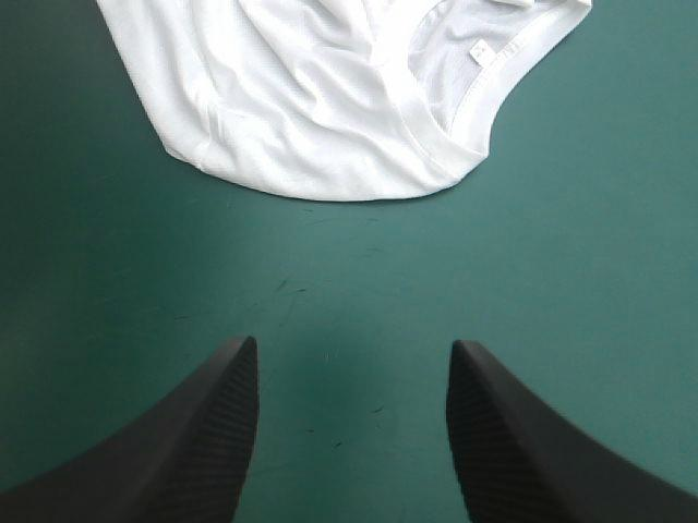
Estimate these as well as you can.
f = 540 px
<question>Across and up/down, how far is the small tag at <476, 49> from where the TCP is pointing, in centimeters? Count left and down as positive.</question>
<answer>(-9.3, -6.1)</answer>
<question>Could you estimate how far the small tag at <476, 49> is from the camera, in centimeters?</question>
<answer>40.2</answer>
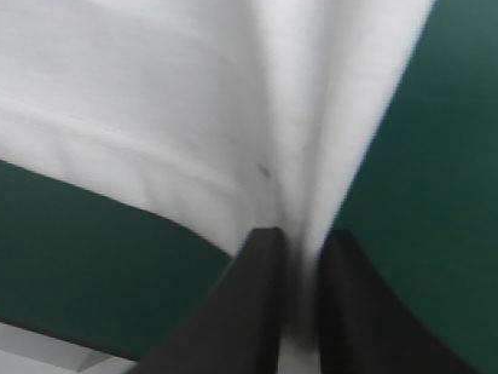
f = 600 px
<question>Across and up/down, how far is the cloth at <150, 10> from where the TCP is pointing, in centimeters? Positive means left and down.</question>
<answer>(4.0, -4.3)</answer>
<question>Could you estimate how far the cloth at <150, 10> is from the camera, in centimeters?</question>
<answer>15.9</answer>
